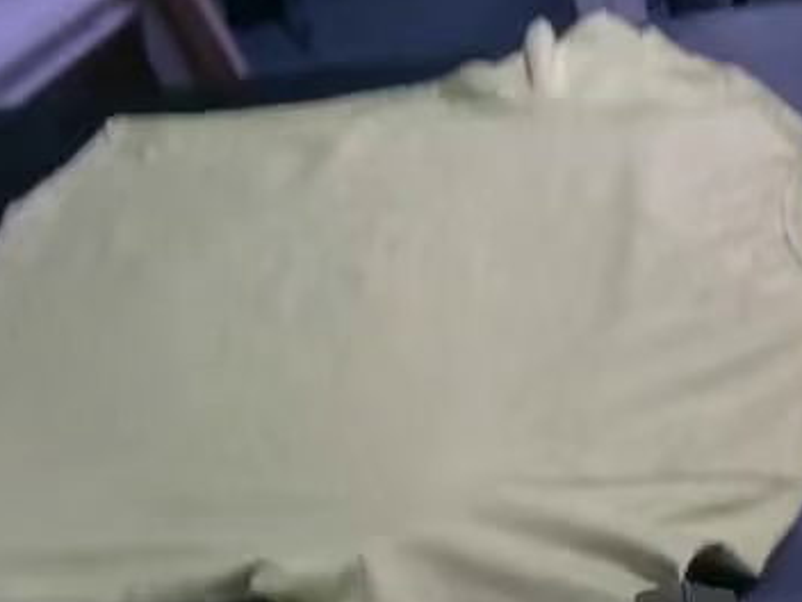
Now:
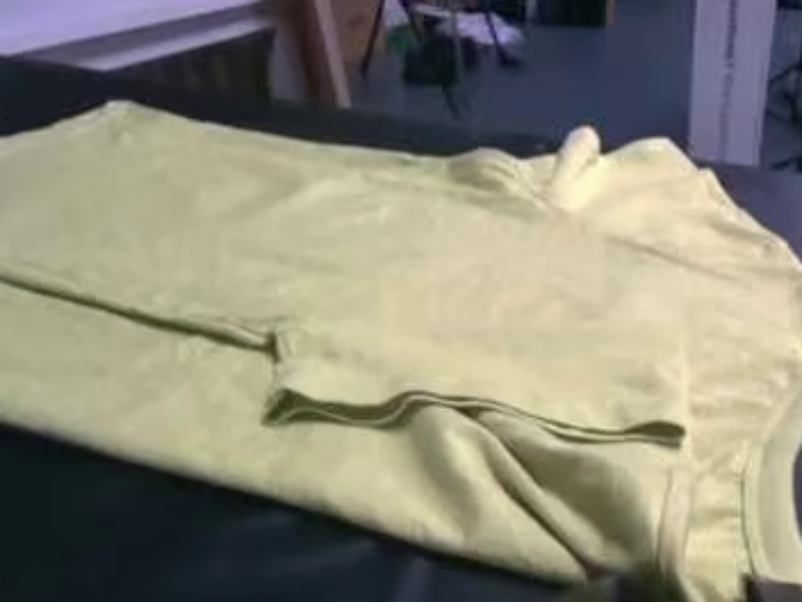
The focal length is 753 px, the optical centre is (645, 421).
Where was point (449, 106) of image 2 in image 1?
[294, 39]
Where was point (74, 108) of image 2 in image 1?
[71, 141]
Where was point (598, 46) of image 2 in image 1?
out of view
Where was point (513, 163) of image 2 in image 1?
[494, 67]
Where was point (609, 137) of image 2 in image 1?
[466, 25]
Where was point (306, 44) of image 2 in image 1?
[177, 17]
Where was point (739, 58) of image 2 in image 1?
out of view
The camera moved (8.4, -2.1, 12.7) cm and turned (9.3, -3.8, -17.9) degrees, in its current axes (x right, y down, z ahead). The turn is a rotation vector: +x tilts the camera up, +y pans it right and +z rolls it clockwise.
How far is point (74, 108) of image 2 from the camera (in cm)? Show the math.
Same point in image 1: (71, 141)
Lens distortion: too large to triangulate
Estimated depth: about 59.4 cm
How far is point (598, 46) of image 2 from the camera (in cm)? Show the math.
Same point in image 1: out of view, so can't triangulate
Estimated depth: about 432.4 cm
